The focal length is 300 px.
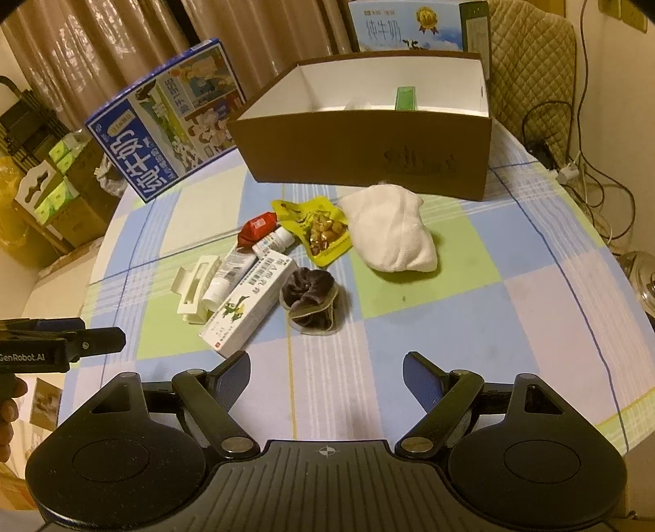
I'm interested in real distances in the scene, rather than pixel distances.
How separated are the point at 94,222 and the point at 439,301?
137.9cm

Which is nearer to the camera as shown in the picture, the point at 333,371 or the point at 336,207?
the point at 333,371

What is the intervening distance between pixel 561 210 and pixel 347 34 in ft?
4.471

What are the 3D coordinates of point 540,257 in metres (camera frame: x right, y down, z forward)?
(0.232, -0.028, 0.273)

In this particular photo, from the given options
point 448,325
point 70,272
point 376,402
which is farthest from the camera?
point 70,272

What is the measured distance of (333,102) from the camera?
538 mm

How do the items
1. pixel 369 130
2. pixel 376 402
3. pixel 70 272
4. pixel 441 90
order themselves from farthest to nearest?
pixel 70 272 → pixel 441 90 → pixel 369 130 → pixel 376 402

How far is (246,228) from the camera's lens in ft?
1.172

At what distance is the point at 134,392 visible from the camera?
69mm

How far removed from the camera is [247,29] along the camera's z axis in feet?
3.559

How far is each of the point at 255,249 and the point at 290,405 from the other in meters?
0.183

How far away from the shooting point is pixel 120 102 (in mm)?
367

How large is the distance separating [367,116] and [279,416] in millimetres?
316

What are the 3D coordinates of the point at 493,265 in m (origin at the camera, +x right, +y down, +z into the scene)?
(0.174, -0.018, 0.286)

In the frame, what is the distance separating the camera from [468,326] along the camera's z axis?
260mm

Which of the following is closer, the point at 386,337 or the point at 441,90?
the point at 386,337

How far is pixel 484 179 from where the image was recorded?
307 millimetres

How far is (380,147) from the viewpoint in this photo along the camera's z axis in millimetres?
328

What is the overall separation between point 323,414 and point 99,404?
0.708ft

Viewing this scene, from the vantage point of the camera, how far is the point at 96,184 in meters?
1.007

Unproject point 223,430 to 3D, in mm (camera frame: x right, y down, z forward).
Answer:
(-24, 34, 62)

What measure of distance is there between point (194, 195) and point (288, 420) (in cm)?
42.9

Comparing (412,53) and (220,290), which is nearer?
(220,290)
